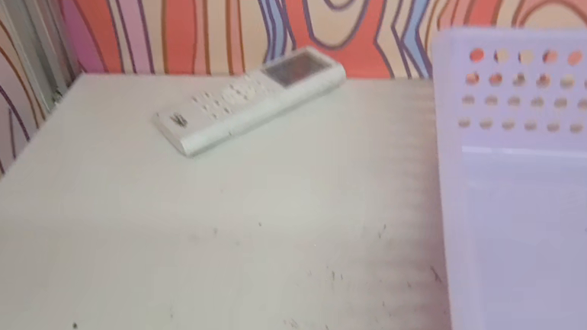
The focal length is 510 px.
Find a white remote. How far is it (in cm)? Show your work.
Location: (223, 113)
Endpoints: (167, 137), (334, 61)
Span in the image = √((334 - 167)² + (137 - 61)²) = 183 px
Real span ≈ 15.3 cm
Distance = focal length × real span / span in the image = 510 × 15.3 / 183 = 42.6 cm
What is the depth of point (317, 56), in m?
0.442
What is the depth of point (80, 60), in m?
0.509
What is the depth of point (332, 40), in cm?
46.7
